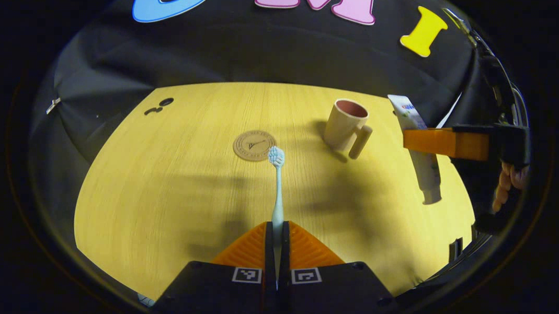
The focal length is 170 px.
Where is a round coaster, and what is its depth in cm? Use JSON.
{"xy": [255, 146], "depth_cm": 33.8}
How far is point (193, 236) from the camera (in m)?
0.192
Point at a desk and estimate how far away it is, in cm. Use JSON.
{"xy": [153, 195], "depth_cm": 22.7}
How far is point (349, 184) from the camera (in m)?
0.287
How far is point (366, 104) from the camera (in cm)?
54.8
